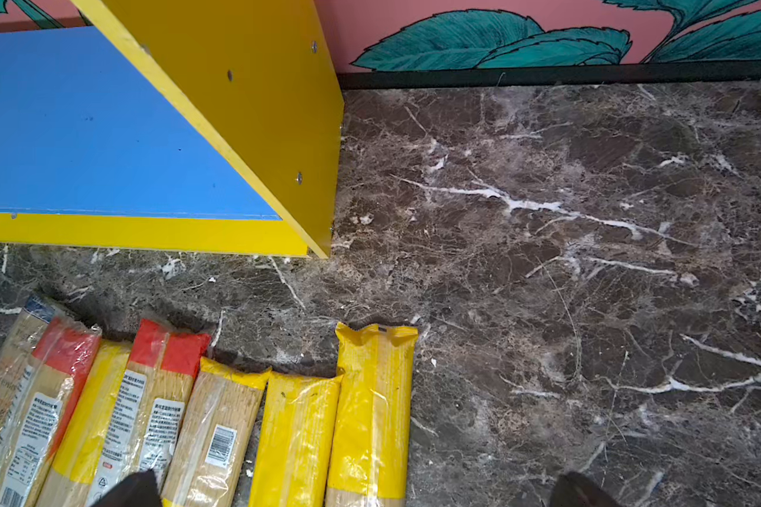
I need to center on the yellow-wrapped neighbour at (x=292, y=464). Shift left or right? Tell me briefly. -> Easy: left.
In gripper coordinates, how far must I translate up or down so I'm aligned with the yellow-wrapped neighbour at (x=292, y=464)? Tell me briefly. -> Shift 27.1 cm down.
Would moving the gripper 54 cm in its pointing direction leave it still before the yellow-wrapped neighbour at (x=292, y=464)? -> No.
